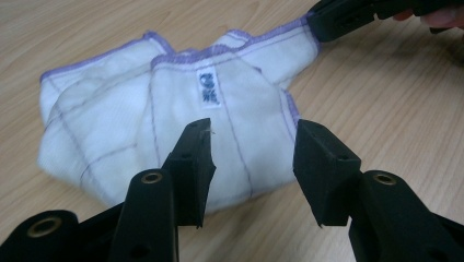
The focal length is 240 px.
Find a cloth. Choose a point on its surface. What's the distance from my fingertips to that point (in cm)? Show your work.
Where the fingertips would meet: pixel (252, 146), depth: about 11.4 cm
Cloth: pixel (123, 99), depth: about 14.7 cm
Forward = object depth - fingertip depth = 14.7 - 11.4 = 3.3 cm
Right of the fingertips: about -7.7 cm
Down from the fingertips: about -2.7 cm
Total distance = sqrt(forward^2 + right^2 + down^2) = sqrt(3.3^2 + (-7.7)^2 + (-2.7)^2) = 8.8 cm
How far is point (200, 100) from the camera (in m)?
0.144
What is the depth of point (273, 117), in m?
0.147
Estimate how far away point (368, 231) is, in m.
0.063
